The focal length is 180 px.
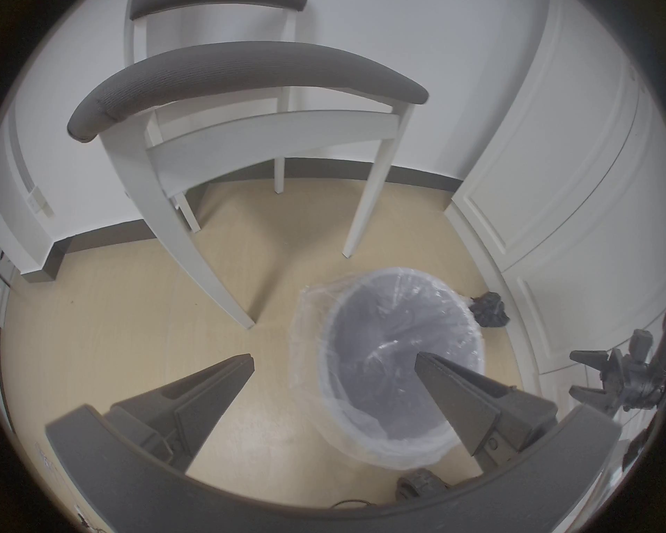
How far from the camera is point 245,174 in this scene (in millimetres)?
638

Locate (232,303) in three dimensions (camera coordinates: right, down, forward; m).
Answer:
(-0.164, 0.060, 0.267)

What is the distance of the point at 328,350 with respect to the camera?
0.578 ft

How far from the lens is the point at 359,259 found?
54.3 centimetres

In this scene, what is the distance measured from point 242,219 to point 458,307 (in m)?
0.62

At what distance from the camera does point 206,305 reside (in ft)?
1.27

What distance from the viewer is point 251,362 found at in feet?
0.29

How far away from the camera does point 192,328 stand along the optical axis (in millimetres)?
352

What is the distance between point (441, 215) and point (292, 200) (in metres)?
0.69

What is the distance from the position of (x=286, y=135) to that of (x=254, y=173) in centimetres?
63.5

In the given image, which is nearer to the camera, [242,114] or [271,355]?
[271,355]

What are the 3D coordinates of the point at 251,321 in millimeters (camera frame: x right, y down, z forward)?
(-180, 120, 366)

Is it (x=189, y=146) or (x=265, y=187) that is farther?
(x=265, y=187)

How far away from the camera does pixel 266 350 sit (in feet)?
1.20

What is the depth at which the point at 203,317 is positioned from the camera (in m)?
0.37

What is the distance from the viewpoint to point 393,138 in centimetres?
24.9

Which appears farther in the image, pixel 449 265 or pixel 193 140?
pixel 449 265

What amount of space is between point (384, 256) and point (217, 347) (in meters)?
0.53

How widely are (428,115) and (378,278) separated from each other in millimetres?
783

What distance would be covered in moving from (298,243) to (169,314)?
412 mm

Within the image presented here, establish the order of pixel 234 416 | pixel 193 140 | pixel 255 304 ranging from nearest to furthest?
pixel 193 140
pixel 234 416
pixel 255 304

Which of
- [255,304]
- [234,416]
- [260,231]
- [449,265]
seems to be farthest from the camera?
[449,265]

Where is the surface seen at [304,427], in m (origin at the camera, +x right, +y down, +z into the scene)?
(-0.058, 0.336, 0.294)
